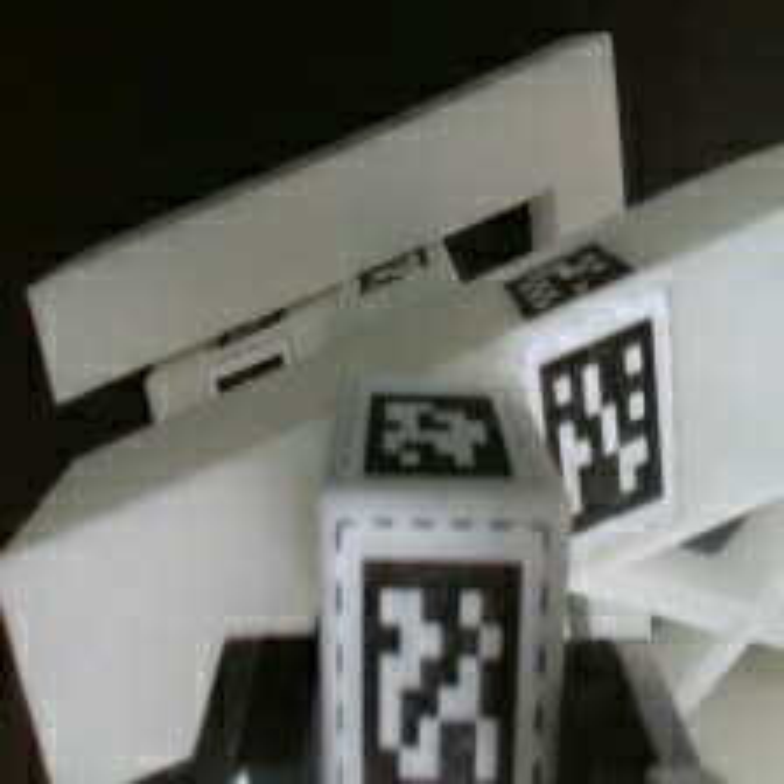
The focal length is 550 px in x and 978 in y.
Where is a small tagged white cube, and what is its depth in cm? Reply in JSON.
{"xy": [446, 519], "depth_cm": 6.3}
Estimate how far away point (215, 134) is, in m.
0.185
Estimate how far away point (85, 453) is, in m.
0.203
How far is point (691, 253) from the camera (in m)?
0.097
